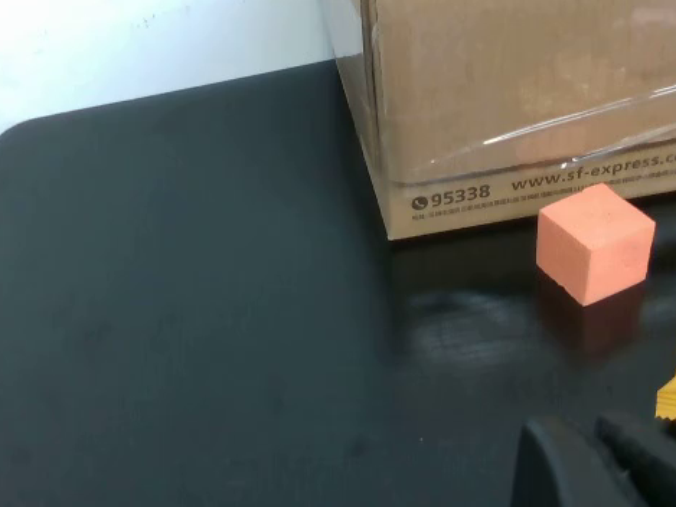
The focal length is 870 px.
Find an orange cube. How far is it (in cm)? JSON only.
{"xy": [594, 241], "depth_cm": 39.7}
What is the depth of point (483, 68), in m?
0.397
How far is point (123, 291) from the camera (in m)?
0.483
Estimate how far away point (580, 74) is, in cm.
40.4
